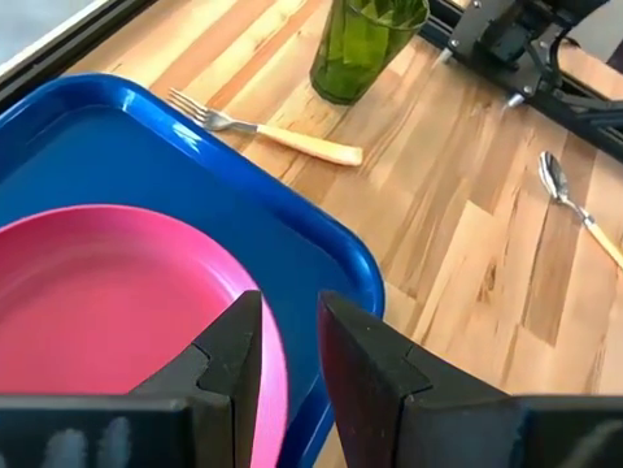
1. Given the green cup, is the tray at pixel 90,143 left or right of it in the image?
left
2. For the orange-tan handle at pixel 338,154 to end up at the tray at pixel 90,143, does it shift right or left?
left
